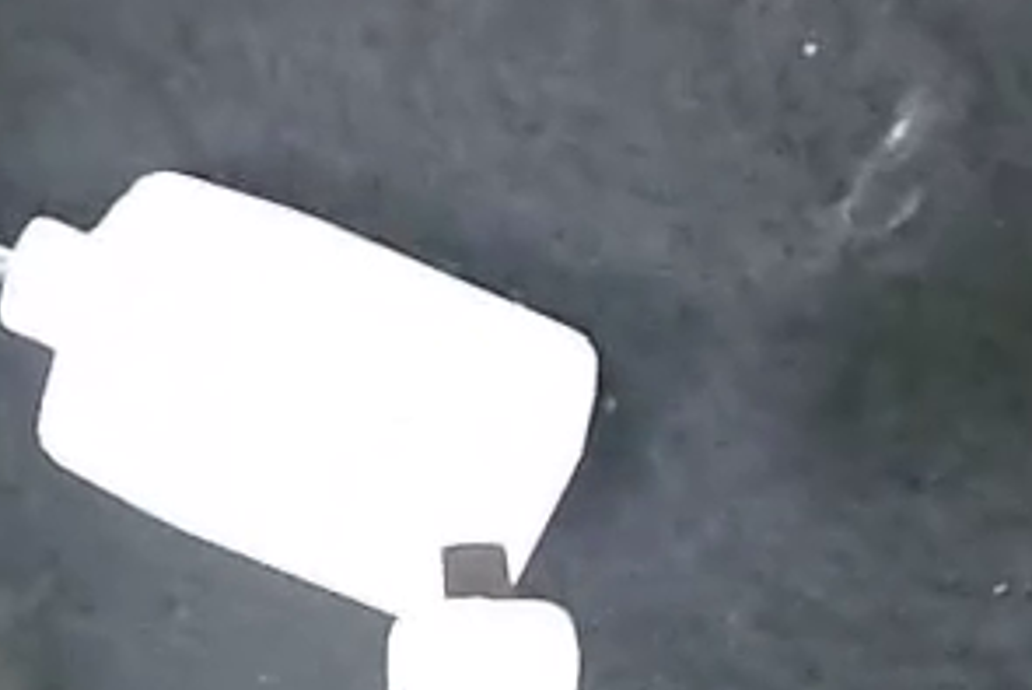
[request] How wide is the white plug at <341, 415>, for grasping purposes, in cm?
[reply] ~3.2 cm.
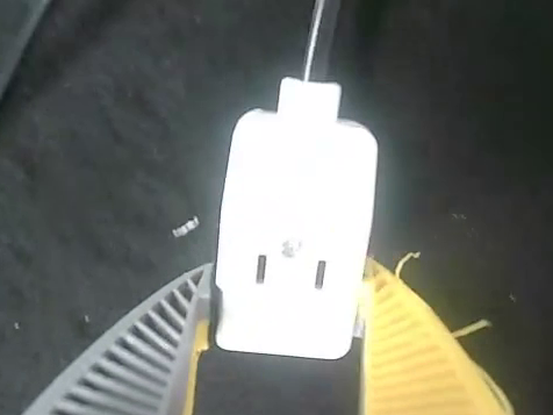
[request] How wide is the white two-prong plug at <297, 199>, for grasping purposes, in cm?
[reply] ~3.2 cm.
